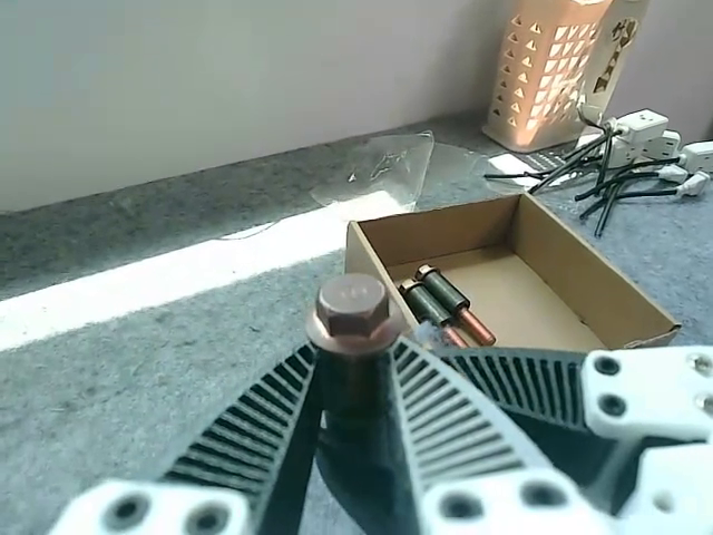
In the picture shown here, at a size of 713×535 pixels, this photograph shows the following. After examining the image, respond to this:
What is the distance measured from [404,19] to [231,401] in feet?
1.733

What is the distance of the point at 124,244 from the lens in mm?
399

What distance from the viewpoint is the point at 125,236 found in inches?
15.99

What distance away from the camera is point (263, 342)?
13.00 inches

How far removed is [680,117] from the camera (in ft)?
3.244

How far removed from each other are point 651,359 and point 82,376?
29.9cm

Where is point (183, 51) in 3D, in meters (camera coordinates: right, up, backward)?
(-0.148, 0.183, -0.431)

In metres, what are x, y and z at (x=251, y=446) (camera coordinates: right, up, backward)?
(-0.019, -0.033, -0.092)

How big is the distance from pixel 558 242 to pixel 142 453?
0.306m

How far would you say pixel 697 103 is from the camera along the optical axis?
3.282ft

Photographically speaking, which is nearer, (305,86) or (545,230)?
(545,230)

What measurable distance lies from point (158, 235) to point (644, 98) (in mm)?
846

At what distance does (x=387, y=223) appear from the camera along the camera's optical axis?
14.41 inches

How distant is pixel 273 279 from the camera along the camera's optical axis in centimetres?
37.9

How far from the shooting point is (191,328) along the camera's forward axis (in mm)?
335

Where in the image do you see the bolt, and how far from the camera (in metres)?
(353, 304), 0.110 metres

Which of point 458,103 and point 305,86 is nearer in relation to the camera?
point 305,86
